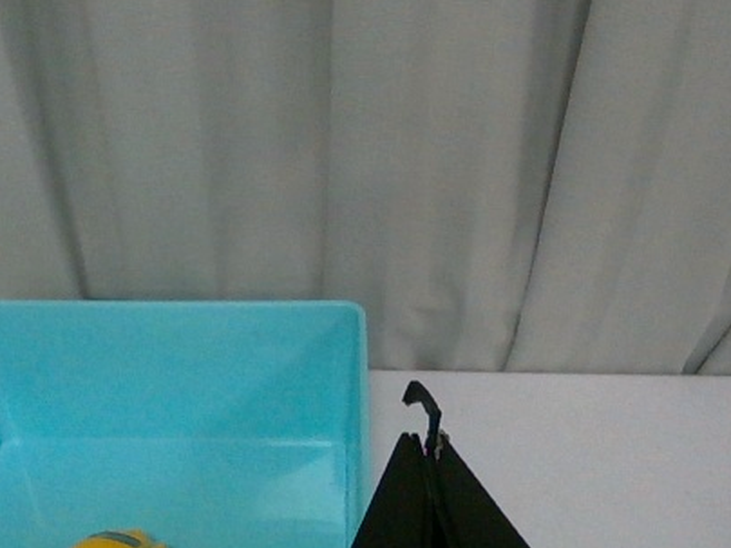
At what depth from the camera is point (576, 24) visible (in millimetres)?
395

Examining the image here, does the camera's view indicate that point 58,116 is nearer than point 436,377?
Yes

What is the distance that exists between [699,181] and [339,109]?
213mm

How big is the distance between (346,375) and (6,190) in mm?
230

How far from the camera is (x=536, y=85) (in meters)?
0.408

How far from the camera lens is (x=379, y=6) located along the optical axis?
0.372m

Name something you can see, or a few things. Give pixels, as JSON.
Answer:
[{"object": "turquoise bin", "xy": [219, 339]}]

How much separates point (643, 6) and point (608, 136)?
71mm

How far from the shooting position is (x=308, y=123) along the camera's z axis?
42.0cm

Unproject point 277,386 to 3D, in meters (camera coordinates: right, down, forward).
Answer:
(-0.053, 0.068, 0.437)

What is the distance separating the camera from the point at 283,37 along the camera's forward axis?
391 millimetres

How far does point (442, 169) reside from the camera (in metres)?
0.427

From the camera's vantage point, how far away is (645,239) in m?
0.450

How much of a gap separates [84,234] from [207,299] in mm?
89

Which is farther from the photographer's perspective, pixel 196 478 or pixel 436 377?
pixel 436 377

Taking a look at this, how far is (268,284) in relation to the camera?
18.89 inches

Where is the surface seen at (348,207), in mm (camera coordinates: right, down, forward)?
(-11, -40, 439)

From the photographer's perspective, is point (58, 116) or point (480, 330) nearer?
point (58, 116)
